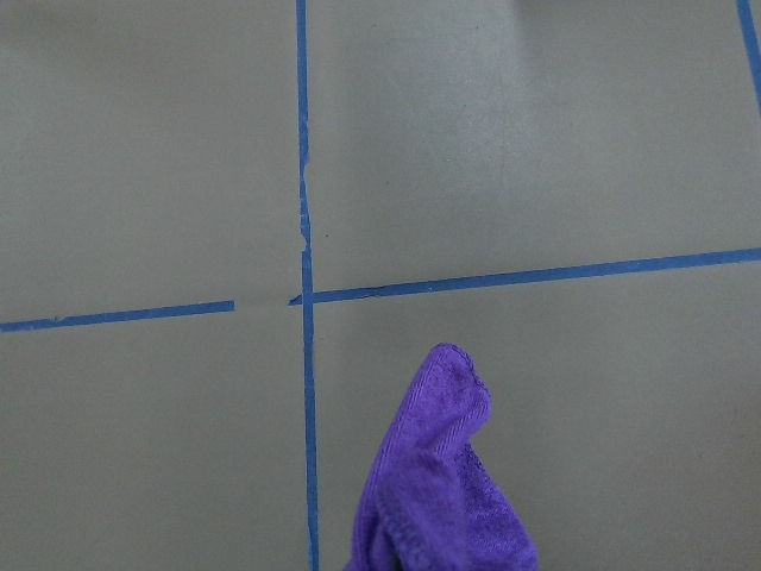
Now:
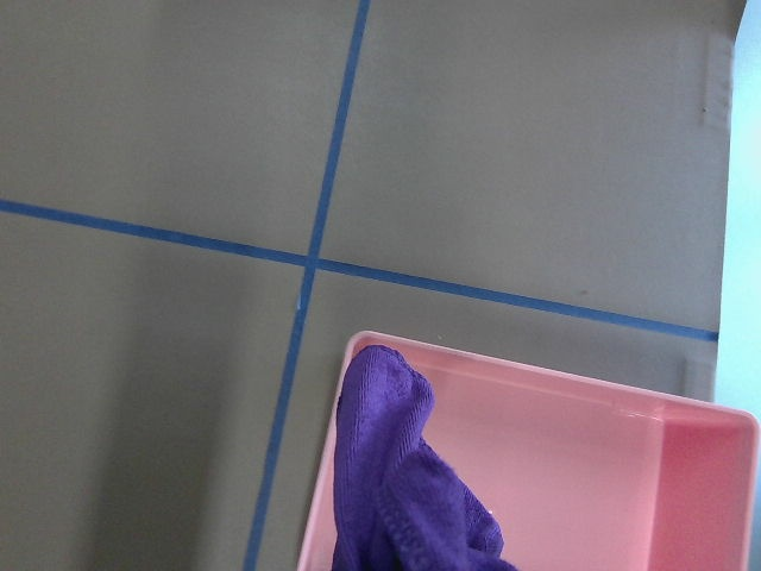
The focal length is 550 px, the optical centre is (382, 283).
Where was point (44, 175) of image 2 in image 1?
[481, 244]
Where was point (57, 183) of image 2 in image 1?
[496, 248]
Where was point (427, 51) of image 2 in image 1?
out of view
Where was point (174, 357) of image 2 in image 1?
[683, 392]
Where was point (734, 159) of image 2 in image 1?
out of view
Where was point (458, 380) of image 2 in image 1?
out of view
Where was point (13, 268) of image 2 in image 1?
[486, 341]
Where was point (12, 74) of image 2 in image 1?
[416, 160]
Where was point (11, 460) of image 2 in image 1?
[556, 535]
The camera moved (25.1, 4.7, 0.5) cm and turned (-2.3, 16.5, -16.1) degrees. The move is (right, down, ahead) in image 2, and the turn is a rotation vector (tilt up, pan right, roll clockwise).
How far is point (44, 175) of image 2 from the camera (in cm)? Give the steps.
Match in image 1: (481, 244)
Lens distortion: small
Without the rotation = (481, 244) rotated by (2.3, -16.5, 16.1) degrees = (333, 229)
Disparity in x = 333 - 44 = 289 px
Pixels from centre = 333 - 382 = -49 px
Depth = (focal length * move right - pixels from centre * move ahead) / disparity = (550 * 25.1 - (-49) * 0.5) / 289 = (13805 - (-24.5)) / 289 = 13829.5 / 289 = 47.9 cm
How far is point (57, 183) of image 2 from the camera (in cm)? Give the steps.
Match in image 1: (496, 248)
Lens distortion: small
Without the rotation = (496, 248) rotated by (2.3, -16.5, 16.1) degrees = (346, 237)
Disparity in x = 346 - 57 = 289 px
Pixels from centre = 346 - 382 = -36 px
Depth = (focal length * move right - pixels from centre * move ahead) / disparity = (550 * 25.1 - (-36) * 0.5) / 289 = (13805 - (-18)) / 289 = 13823 / 289 = 47.8 cm
